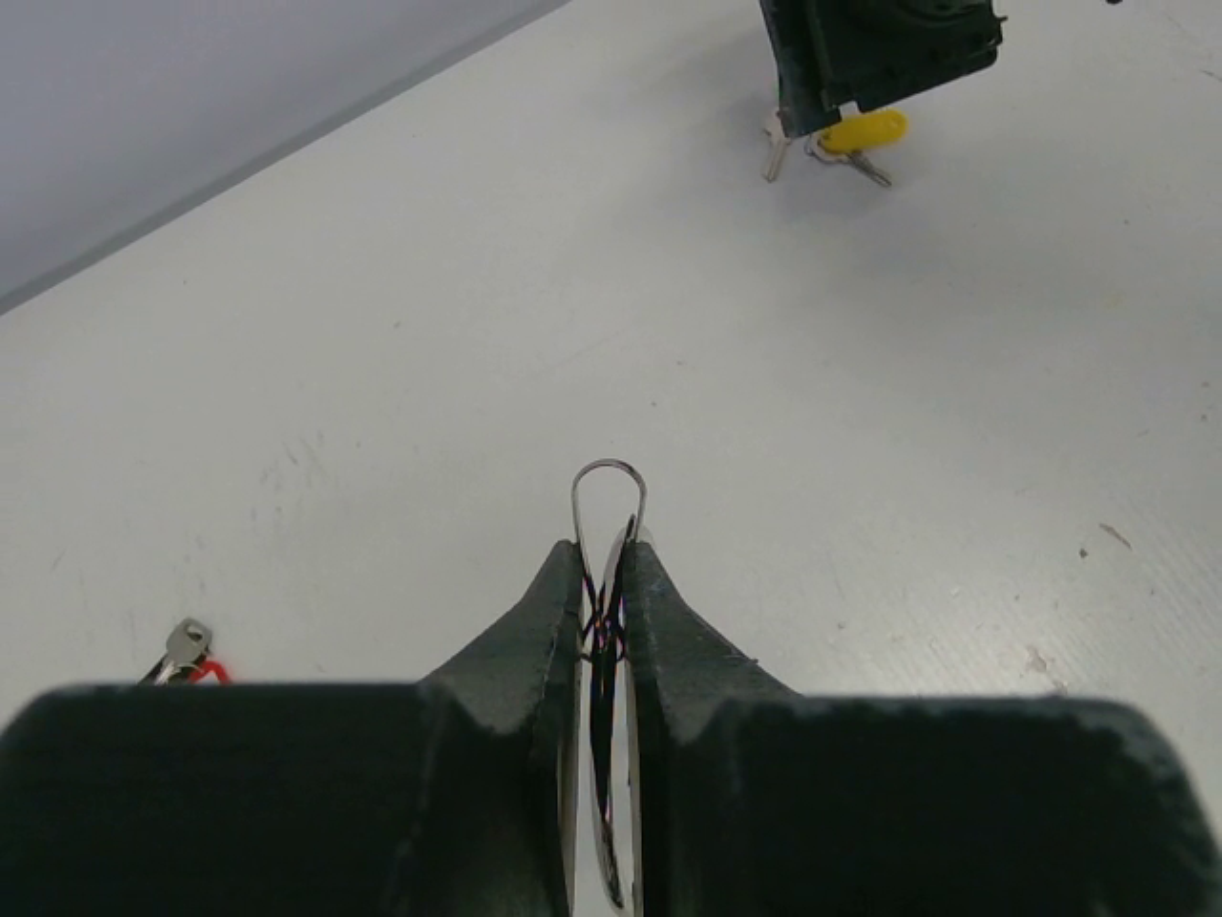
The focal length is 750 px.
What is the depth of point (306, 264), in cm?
48.4
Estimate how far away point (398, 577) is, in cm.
39.4
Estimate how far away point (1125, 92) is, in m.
0.40
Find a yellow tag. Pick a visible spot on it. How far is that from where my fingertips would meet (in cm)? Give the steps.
Where the fingertips would meet: at (612, 557), depth ≈ 14.9 cm
Yellow tag: at (875, 128), depth ≈ 42.3 cm
Forward = object depth - fingertip depth = 42.3 - 14.9 = 27.4 cm
Right of the fingertips ≈ 15.0 cm
Down from the fingertips ≈ -21.0 cm
Straight-line distance = √(forward² + right² + down²) = √(27.4² + 15.0² + (-21.0)²) = 37.6 cm
